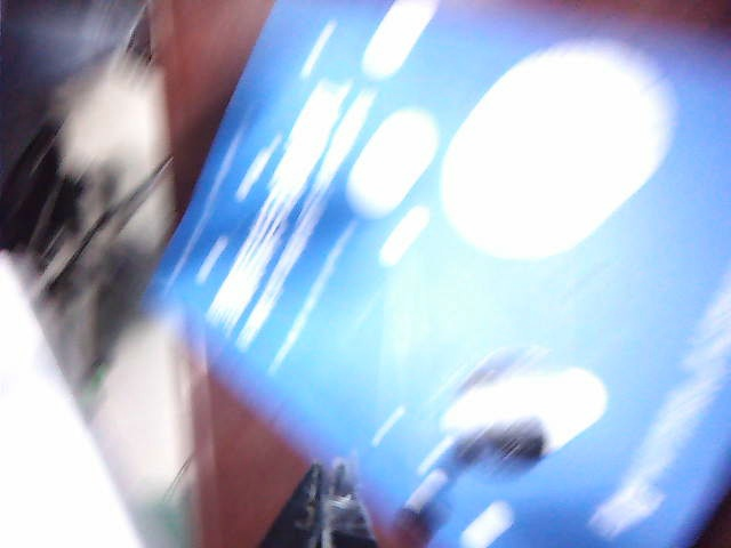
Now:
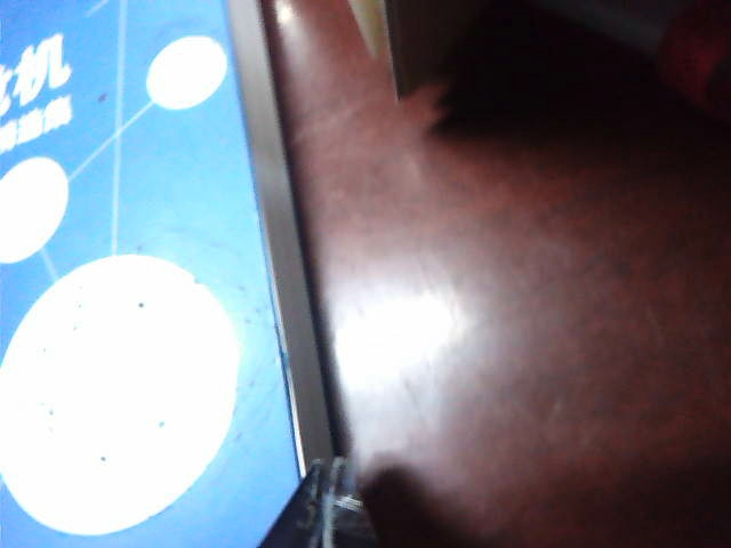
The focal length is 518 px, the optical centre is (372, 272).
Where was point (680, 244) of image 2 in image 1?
out of view
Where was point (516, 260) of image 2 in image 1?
out of view
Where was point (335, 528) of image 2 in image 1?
on the gripper
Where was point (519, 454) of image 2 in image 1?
out of view
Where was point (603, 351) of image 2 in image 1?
out of view
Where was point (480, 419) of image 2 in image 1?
out of view
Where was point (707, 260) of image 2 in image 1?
out of view
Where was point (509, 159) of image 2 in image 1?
out of view
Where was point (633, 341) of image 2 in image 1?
out of view
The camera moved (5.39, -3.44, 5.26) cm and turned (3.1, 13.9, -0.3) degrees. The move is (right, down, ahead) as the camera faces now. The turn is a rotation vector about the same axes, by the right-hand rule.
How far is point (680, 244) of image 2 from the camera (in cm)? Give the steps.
Same point in image 1: out of view, so can't triangulate
Depth ≈ 10.8 cm
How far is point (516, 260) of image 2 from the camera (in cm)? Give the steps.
Same point in image 1: out of view, so can't triangulate
Depth ≈ 11.7 cm
